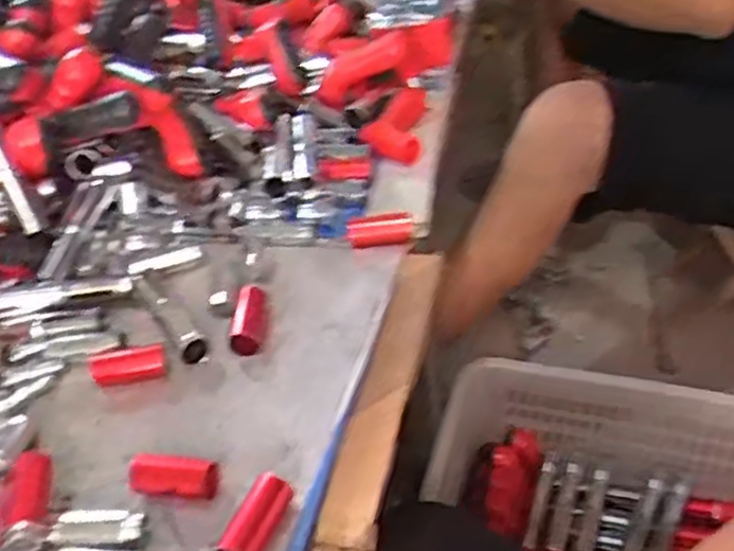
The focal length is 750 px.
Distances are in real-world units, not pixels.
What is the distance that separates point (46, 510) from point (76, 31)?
558 mm

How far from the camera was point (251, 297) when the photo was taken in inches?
26.85

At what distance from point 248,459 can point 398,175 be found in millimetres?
373

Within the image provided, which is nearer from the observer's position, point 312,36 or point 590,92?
point 590,92

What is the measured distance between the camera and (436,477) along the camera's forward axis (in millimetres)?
981

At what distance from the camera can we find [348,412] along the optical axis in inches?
23.33

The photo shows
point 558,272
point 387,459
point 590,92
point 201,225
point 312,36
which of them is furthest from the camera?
point 558,272

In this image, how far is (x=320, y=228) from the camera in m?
0.768

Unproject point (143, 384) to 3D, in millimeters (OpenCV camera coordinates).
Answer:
(-192, 93, 642)

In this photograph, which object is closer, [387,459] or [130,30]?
[387,459]

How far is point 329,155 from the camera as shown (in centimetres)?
82.1

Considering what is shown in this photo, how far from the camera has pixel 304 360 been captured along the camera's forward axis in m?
0.637

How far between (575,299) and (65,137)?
105.8 centimetres

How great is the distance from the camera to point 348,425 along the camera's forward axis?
0.585 metres

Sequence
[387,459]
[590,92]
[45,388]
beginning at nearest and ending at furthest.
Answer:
1. [387,459]
2. [45,388]
3. [590,92]

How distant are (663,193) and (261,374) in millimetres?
668

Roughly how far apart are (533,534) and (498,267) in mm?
348

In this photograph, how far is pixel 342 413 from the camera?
1.943 ft

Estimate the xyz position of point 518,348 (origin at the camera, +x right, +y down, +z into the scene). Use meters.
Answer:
(0.288, 0.138, 1.422)

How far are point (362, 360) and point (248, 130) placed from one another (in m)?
0.339

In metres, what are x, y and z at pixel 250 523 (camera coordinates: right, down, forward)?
(-0.078, 0.166, 0.499)

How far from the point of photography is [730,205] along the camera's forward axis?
1055mm
